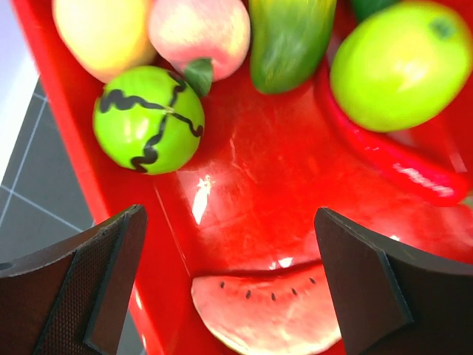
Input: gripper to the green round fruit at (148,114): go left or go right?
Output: left
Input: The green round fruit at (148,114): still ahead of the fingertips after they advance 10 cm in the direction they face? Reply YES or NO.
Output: NO
